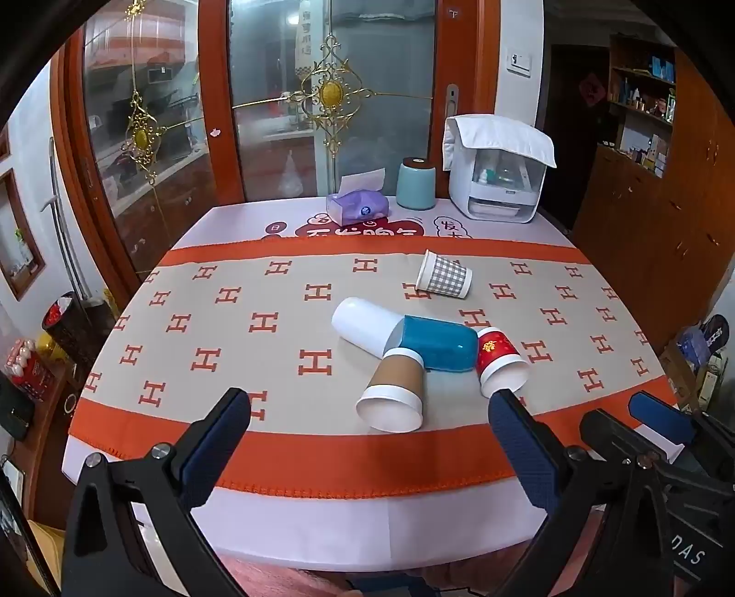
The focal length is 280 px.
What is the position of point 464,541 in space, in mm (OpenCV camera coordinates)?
(104, 243, 212)

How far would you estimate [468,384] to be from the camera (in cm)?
35.8

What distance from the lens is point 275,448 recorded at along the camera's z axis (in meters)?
0.29

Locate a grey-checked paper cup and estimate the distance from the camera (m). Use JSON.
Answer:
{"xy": [443, 276], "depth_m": 0.447}

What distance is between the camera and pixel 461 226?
68.5 centimetres

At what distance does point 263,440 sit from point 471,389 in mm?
273

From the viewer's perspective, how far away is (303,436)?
1.001 feet

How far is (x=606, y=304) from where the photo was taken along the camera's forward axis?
0.48 m

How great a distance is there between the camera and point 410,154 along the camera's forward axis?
2.556 feet

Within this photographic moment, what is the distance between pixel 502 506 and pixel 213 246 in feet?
2.47

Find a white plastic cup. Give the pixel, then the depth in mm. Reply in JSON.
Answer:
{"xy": [362, 324], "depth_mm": 371}

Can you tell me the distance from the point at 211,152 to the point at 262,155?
168 mm

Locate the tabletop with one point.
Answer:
[183, 436]

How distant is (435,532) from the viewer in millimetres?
224

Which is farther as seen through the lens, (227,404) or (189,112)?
(189,112)

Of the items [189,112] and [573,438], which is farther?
[189,112]

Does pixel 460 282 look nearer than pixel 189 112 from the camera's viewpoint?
Yes

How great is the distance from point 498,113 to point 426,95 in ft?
0.74

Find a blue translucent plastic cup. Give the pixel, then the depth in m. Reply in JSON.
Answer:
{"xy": [441, 342], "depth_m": 0.342}

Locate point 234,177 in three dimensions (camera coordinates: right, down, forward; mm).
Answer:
(-417, -425, 758)

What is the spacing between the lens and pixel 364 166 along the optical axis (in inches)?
31.70
